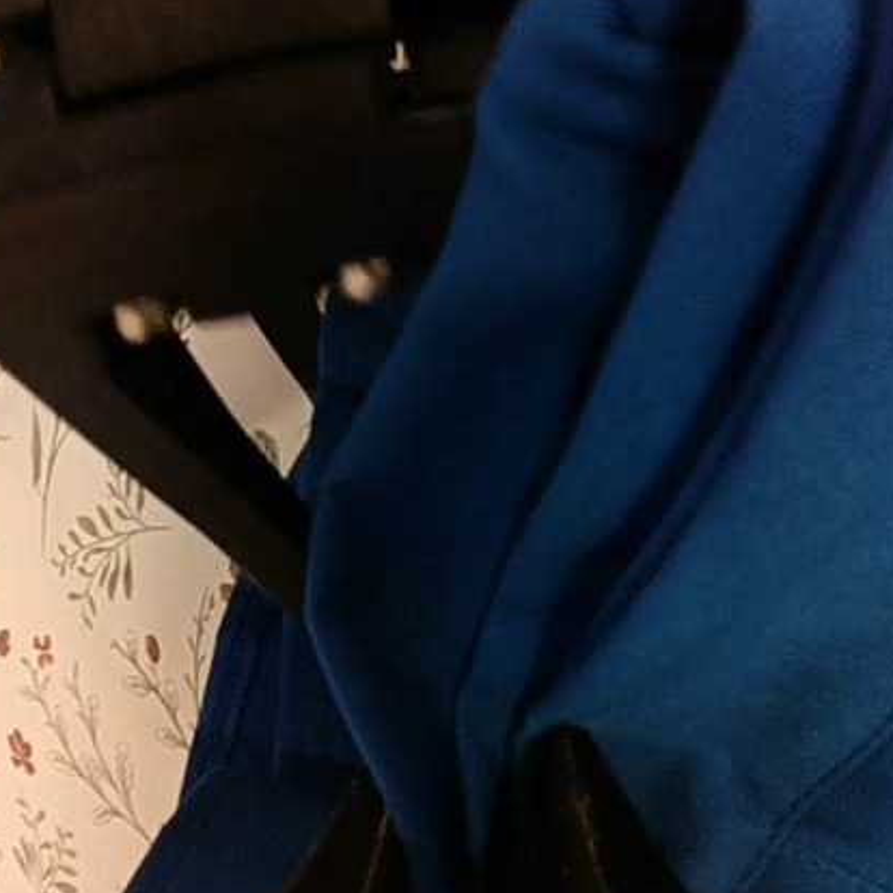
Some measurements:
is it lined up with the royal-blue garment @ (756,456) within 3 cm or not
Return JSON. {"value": false}
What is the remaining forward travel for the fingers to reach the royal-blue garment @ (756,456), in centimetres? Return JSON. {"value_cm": 0.7}
